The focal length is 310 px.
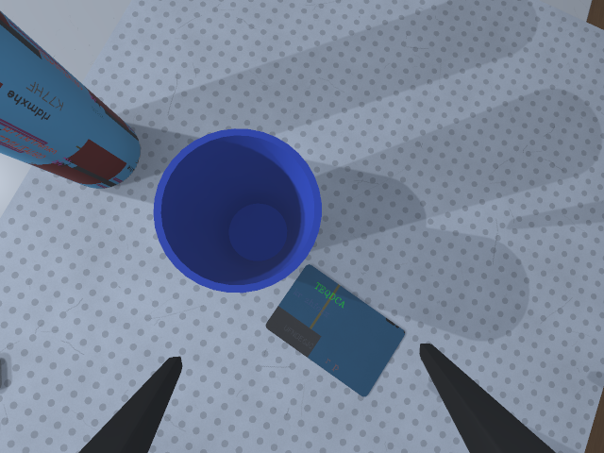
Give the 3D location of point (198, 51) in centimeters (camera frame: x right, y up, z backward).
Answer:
(-7.9, 13.4, -23.7)

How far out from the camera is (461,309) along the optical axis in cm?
22.6

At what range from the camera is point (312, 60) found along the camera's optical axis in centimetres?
24.2

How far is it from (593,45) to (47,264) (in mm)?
457

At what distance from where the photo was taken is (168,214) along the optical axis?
0.129 meters

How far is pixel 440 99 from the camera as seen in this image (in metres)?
0.244

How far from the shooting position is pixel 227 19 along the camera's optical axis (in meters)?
0.242

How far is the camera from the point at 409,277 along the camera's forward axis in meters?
0.226

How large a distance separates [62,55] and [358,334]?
0.299m

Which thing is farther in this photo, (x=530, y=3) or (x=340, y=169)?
(x=530, y=3)

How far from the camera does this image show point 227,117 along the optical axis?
0.232 meters

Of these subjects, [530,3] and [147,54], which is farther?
[530,3]

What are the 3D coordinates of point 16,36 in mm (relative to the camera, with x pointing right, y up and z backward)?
(-111, 74, -120)

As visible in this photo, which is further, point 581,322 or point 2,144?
point 581,322

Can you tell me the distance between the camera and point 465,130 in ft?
0.796

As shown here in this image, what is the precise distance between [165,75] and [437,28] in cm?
21.9

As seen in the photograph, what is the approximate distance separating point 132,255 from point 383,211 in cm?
18.3

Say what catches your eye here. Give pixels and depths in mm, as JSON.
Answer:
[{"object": "card", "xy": [335, 329], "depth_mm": 218}, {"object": "cup", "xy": [237, 210], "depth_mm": 218}, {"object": "can", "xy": [58, 118], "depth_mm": 144}]
